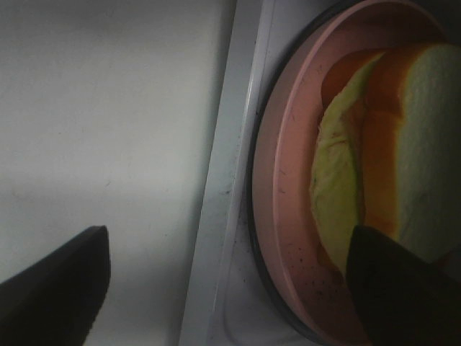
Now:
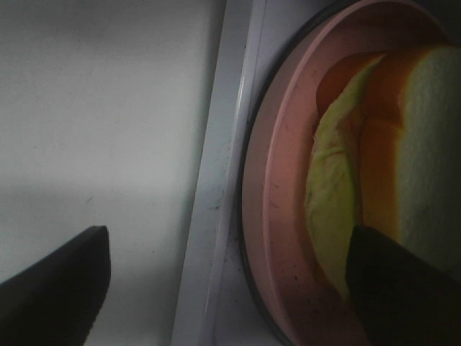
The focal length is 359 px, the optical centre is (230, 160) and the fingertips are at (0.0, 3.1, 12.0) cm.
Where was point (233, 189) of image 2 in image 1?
[243, 175]
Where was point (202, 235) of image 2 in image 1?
[213, 219]
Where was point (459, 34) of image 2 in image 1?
[457, 35]
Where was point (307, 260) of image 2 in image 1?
[311, 243]
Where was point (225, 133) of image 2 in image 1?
[235, 123]
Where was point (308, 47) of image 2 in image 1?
[315, 42]
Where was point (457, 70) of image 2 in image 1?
[454, 66]
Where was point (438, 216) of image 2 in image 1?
[435, 202]
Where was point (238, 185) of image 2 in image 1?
[248, 172]
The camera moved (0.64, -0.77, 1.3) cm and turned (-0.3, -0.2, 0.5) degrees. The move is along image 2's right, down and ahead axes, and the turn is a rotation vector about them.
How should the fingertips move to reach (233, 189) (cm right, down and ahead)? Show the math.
Same point in image 1: (243, 175)
Lens distortion: small
Without the rotation = (243, 175) rotated by (0.3, 0.2, -0.5) degrees = (244, 173)
Shift in y = 173 - 189 = -16 px
Pixels from centre = 173 - 160 = 13 px
Depth = (focal length * move down - pixels from centre * move ahead) / shift = (359 * (-0.77) - 13 * 1.3) / (-16) = (-276.43 - 16.9) / (-16) = -293.33 / (-16) = 18.3 cm
Right of the camera = (x - centre x) * depth / focal length = (233 - 230) * 18.3 / 359 = 0.2 cm
Down from the camera = (y - centre y) * depth / focal length = (189 - 160) * 18.3 / 359 = 1.5 cm
Offset = (right, down, depth) - fingertips = (0.2, 1.5, 18.3) - (0.0, 3.1, 12.0) = (0.2, -1.6, 6.3) cm
Is that point where the fingertips would close? no
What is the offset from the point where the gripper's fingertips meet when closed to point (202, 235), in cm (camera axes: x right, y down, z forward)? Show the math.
Same point in image 1: (213, 219)
Lens distortion: small
Without the rotation = (213, 219) rotated by (0.3, 0.2, -0.5) degrees = (215, 217)
Shift in y = 217 - 235 = -18 px
Pixels from centre = 217 - 160 = 57 px
Depth = (focal length * move down - pixels from centre * move ahead) / shift = (359 * (-0.77) - 57 * 1.3) / (-18) = (-276.43 - 74.1) / (-18) = -350.53 / (-18) = 19.5 cm
Right of the camera = (x - centre x) * depth / focal length = (202 - 230) * 19.5 / 359 = -1.5 cm
Down from the camera = (y - centre y) * depth / focal length = (235 - 160) * 19.5 / 359 = 4.1 cm
Offset = (right, down, depth) - fingertips = (-1.5, 4.1, 19.5) - (0.0, 3.1, 12.0) = (-1.5, 1.0, 7.5) cm
Is that point where the fingertips would close? no
